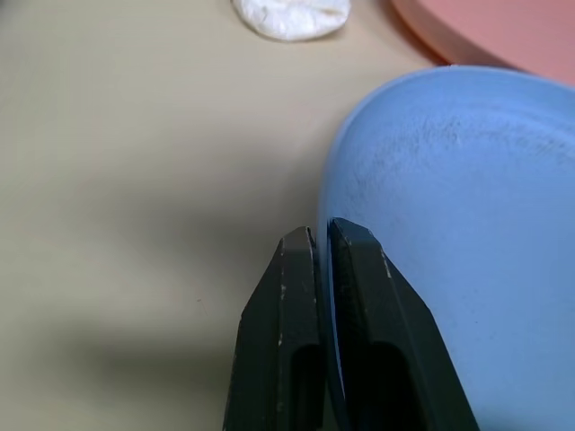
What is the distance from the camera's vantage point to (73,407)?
0.088 metres

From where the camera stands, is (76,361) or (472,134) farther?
(472,134)

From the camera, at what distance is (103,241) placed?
0.366ft

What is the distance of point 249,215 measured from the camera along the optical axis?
125 millimetres

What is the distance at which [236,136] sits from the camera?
0.145 m

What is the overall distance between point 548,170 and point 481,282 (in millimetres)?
74

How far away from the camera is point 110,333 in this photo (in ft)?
0.322

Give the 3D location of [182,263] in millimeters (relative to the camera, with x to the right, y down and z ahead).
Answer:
(-33, 15, 113)

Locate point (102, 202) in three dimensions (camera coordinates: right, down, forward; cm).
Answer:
(-6.1, -0.4, 11.8)

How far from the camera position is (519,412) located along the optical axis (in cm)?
9.7

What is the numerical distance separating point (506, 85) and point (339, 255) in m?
0.122

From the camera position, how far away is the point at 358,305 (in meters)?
0.065

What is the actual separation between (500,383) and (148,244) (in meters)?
0.112

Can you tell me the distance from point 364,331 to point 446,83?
118mm

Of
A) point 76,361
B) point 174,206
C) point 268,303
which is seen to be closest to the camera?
point 268,303

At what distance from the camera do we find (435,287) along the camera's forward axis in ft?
0.366

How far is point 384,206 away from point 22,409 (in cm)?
11.7

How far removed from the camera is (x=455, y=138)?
14.5 centimetres

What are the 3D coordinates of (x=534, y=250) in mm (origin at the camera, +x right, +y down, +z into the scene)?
(90, 12, 128)

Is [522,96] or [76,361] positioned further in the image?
[522,96]

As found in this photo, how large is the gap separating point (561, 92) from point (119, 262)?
18.6 cm

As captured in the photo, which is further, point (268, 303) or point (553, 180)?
point (553, 180)

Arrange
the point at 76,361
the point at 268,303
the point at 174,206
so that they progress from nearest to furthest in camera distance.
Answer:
1. the point at 268,303
2. the point at 76,361
3. the point at 174,206
